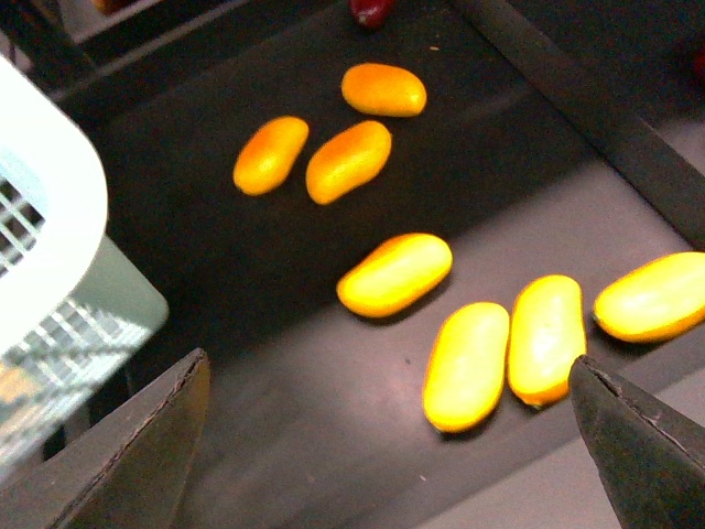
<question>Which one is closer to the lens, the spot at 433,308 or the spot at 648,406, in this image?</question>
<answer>spot at 648,406</answer>
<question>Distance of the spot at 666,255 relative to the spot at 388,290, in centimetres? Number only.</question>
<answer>24.2</answer>
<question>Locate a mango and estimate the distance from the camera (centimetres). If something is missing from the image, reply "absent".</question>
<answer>393,273, 39.1 centimetres</answer>
